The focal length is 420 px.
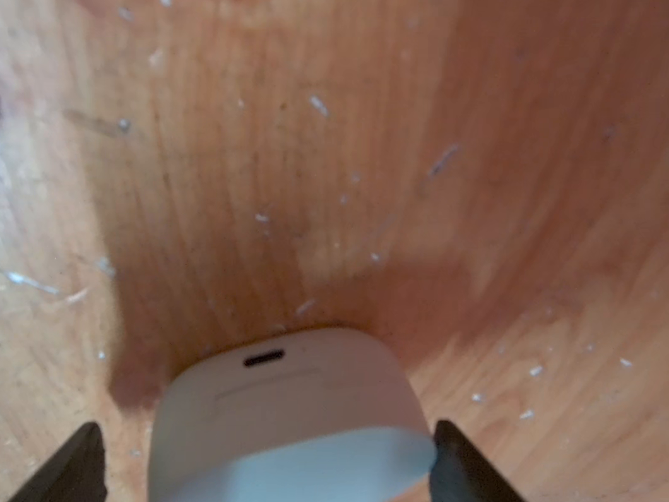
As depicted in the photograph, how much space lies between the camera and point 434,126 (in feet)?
0.239

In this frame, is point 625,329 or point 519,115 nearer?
point 519,115

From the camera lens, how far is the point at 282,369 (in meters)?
0.086

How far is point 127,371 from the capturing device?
9.1 centimetres

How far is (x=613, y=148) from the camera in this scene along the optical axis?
0.290 ft

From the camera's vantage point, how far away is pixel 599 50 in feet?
0.238

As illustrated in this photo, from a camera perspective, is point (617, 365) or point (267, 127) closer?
point (267, 127)

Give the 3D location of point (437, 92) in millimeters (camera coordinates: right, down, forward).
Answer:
(16, -24, 68)

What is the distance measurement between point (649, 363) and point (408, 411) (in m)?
0.109

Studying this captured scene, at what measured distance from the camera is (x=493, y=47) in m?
0.066

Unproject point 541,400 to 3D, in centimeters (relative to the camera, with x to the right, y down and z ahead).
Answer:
(6.5, 4.4, 15.8)

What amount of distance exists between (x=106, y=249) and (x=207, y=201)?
0.065 ft

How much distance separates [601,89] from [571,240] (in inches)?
1.40

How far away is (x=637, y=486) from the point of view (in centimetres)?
25.5

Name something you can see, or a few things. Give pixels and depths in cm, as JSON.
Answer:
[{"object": "white bluetooth headset case", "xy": [279, 426], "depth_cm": 7.9}]

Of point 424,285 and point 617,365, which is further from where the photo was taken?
point 617,365

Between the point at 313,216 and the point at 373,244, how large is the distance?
1.5cm

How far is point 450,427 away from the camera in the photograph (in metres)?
0.099
